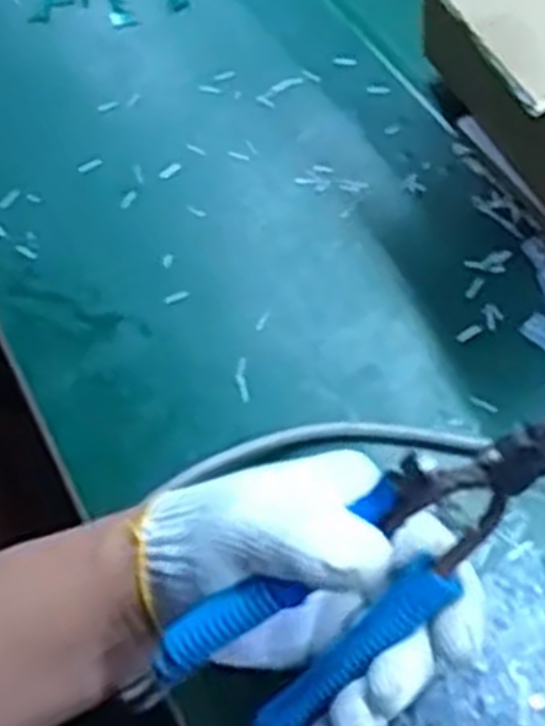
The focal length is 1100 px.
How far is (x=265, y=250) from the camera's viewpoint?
63.7 cm

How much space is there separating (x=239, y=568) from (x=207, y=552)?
15 mm

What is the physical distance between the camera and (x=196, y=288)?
62.8cm

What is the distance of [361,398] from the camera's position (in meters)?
0.582

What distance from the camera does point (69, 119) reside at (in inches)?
27.54

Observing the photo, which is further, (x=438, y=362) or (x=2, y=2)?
(x=2, y=2)

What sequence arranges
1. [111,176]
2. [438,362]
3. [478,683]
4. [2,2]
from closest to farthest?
[478,683]
[438,362]
[111,176]
[2,2]

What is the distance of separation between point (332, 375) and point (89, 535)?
0.161 metres

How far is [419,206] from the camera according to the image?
2.103 feet

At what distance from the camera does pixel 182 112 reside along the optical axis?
2.304 feet

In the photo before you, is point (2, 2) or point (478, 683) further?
point (2, 2)

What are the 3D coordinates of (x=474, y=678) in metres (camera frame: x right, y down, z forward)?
(0.086, 0.130, 0.487)

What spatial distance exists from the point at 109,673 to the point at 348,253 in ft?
0.850

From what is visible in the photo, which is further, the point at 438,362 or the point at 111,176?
the point at 111,176

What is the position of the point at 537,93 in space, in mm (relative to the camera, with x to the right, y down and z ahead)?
(110, -112, 442)

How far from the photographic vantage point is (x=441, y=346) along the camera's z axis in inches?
23.31

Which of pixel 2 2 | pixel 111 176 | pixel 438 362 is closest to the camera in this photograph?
pixel 438 362

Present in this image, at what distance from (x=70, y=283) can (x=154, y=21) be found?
0.749 feet

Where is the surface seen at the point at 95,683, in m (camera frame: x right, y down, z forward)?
(-0.072, 0.130, 0.492)

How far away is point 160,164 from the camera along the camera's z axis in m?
0.680

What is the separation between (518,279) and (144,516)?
0.249 metres

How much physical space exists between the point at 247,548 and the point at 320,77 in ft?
1.247

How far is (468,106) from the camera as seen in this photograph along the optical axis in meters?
0.655
